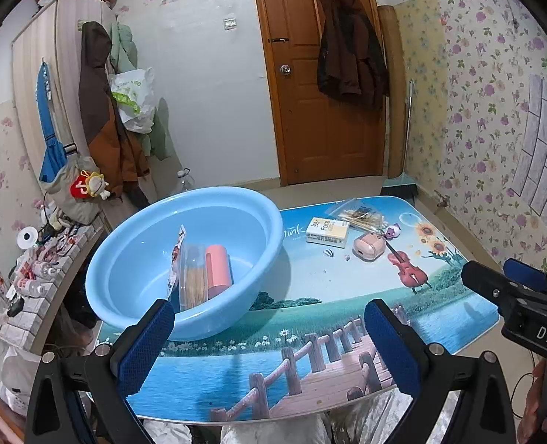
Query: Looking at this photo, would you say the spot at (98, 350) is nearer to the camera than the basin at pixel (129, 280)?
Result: Yes
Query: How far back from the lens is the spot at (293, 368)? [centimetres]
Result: 19.3cm
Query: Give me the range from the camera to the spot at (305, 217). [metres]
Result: 0.425m
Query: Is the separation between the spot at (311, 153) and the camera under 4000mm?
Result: Yes
